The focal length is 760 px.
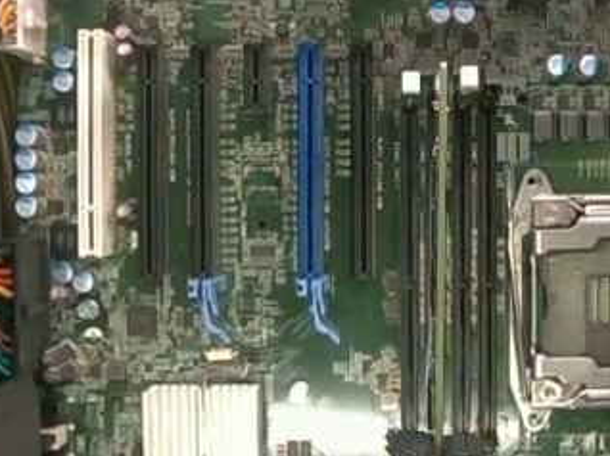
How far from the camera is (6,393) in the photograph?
10.64 inches

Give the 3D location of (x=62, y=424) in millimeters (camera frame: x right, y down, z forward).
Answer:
(-94, 77, 315)

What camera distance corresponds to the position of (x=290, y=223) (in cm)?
30.0

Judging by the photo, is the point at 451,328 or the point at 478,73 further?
the point at 451,328

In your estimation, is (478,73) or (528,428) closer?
(478,73)

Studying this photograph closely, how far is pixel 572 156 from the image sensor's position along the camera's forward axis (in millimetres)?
287

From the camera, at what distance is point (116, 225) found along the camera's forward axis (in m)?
0.307

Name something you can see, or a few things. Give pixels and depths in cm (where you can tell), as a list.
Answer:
- ram [444, 263]
- CPU socket [603, 292]: 28.7 cm

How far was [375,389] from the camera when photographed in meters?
0.302

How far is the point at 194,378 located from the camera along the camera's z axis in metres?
0.309

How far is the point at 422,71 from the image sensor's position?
290 mm

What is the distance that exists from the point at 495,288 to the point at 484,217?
0.028m

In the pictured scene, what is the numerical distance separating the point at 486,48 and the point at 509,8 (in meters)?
0.018

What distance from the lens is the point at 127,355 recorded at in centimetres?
31.1

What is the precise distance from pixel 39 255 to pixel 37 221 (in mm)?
16

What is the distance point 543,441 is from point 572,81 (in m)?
0.143

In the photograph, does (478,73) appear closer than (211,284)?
Yes

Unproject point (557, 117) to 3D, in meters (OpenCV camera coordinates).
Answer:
(0.098, -0.043, 0.284)
